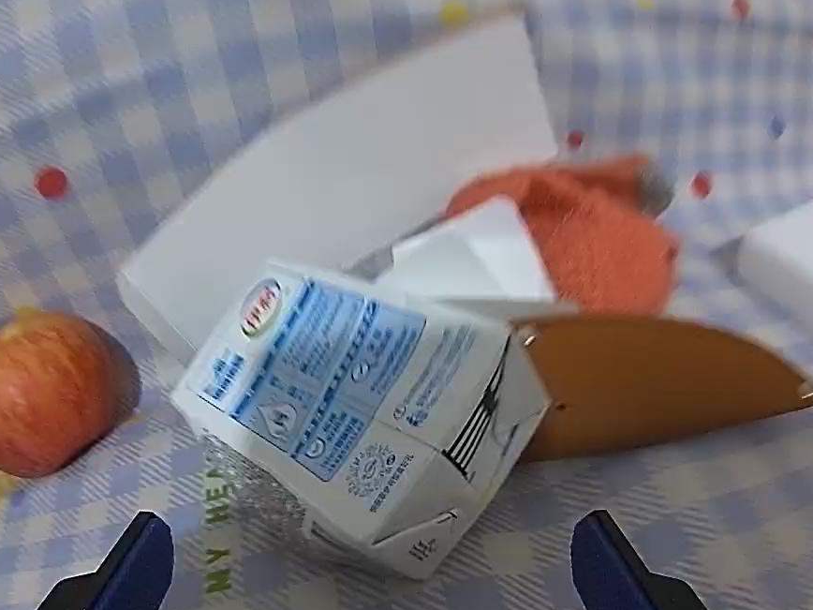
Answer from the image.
- the white carton near (387, 408) or the orange cloth near (610, 260) nearer to camera
- The white carton sits closer.
- Can I get the width of the white carton near (387, 408)?
- Close to 64 millimetres.
- Tell me how far into the scene the red apple near (48, 386) sits, measured from the camera.
- The camera is 216 millimetres from the red apple near (48, 386).
